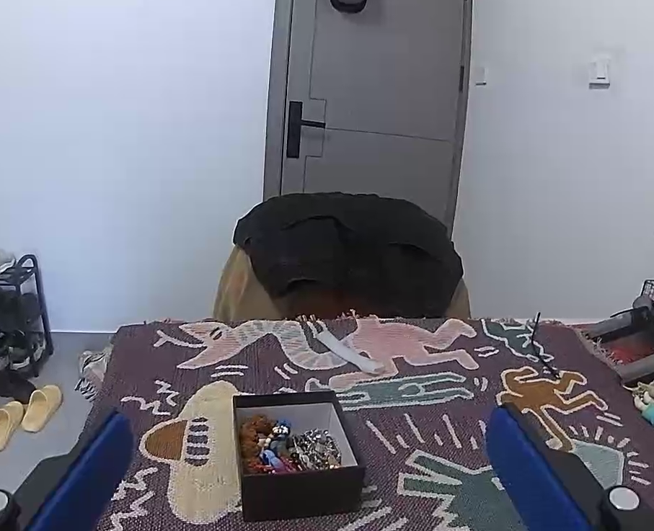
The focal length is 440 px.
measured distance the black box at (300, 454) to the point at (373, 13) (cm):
182.2
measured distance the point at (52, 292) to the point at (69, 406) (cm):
58.5
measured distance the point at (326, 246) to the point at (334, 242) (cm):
2.3
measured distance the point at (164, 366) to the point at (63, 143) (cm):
149.2
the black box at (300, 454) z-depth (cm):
39.5
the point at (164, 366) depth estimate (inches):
21.9
